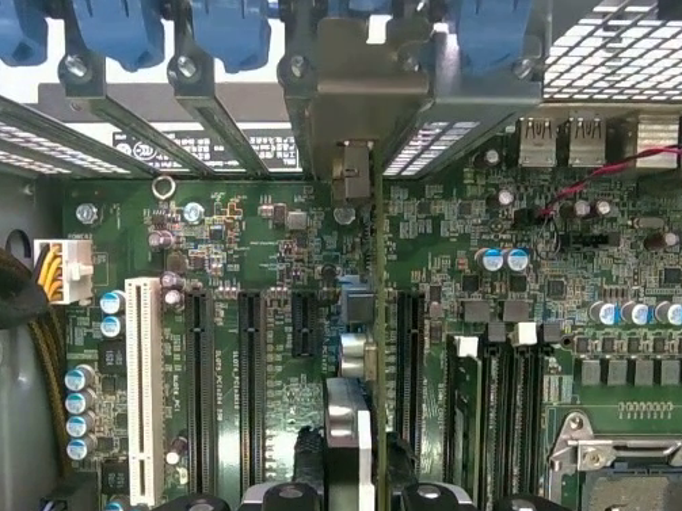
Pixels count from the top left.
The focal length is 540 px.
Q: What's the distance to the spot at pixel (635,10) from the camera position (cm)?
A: 10.9
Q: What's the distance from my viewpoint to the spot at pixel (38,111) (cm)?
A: 11.1
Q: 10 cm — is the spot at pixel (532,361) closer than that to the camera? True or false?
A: false
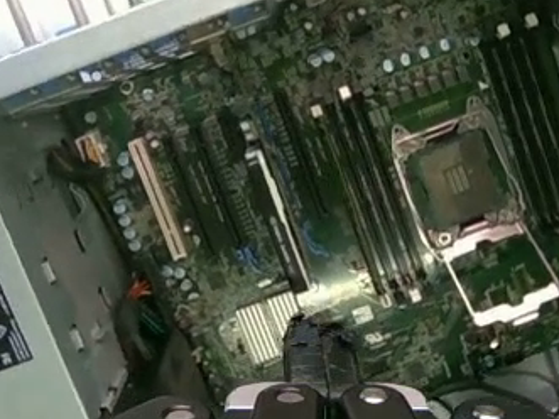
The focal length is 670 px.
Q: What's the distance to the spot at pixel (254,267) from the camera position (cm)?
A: 46.9
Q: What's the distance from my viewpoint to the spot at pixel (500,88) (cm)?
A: 44.9
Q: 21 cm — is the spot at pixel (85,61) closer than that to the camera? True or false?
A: false
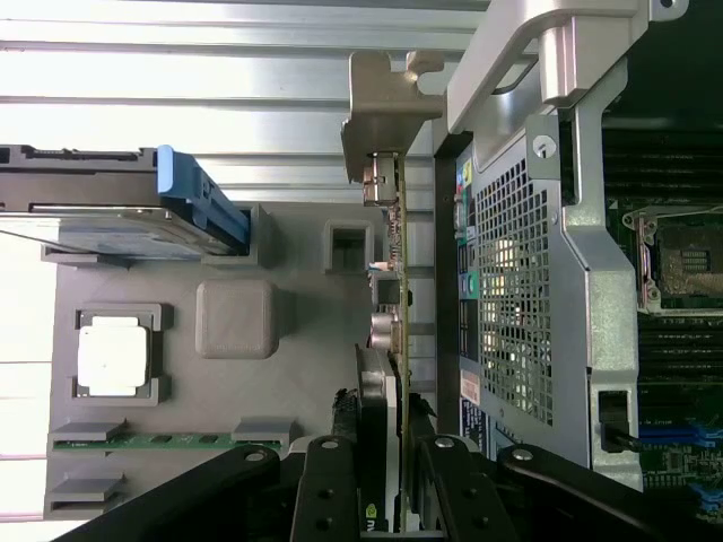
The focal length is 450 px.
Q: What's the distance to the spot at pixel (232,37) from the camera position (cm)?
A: 31.8
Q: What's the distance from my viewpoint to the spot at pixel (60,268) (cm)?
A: 29.5
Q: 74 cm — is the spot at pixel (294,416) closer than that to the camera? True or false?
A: true
